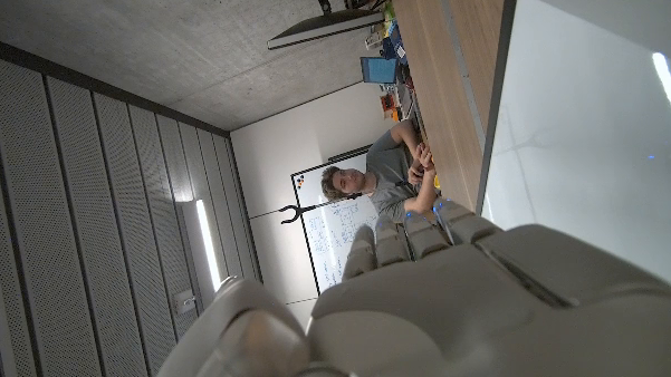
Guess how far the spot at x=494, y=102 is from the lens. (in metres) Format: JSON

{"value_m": 0.203}

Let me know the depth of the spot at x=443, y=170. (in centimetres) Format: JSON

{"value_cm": 45.7}

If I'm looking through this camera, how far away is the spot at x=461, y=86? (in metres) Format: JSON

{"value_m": 0.294}

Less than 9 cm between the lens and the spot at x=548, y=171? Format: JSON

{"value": false}

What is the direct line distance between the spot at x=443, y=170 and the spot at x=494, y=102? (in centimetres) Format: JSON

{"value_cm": 26.5}

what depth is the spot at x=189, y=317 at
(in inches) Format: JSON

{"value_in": 65.6}

